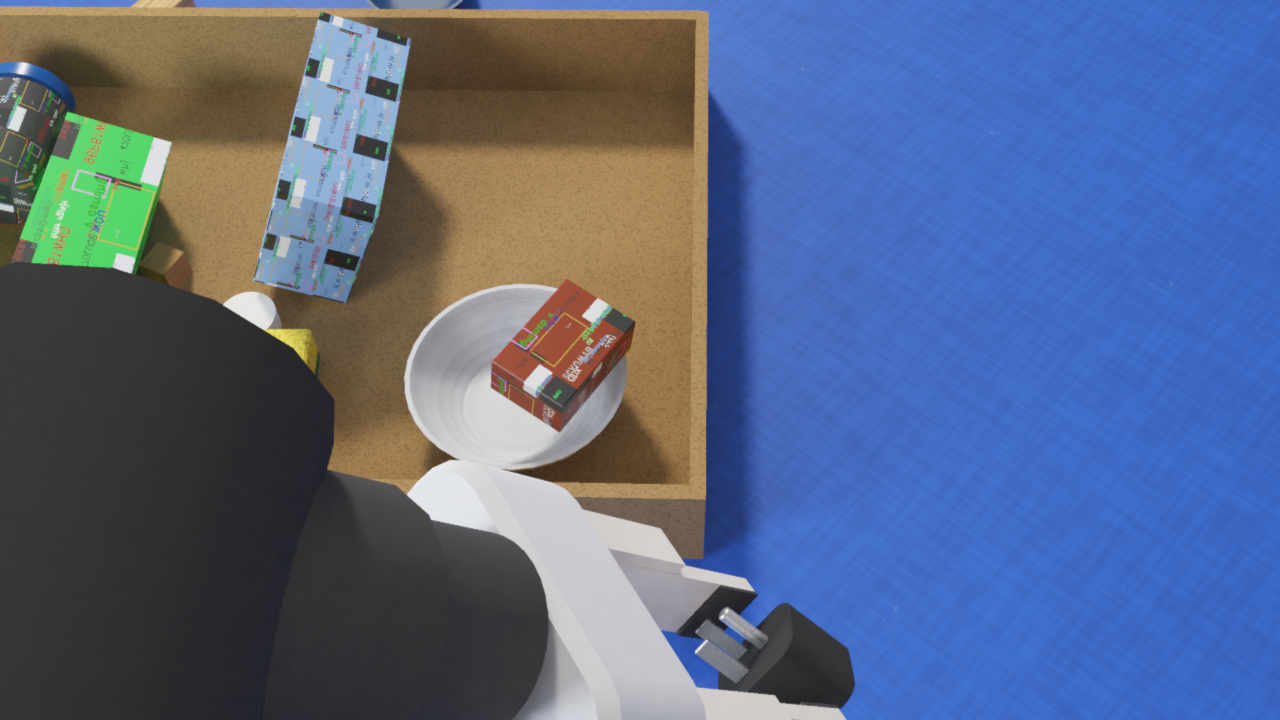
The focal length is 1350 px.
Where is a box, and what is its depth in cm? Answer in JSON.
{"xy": [334, 160], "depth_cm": 86.0}
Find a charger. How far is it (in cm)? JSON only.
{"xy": [779, 658], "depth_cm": 42.6}
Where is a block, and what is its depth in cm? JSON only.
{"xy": [166, 265], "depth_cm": 91.9}
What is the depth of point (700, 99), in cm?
92.8
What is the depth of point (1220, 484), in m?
0.836
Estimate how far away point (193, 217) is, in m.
0.972
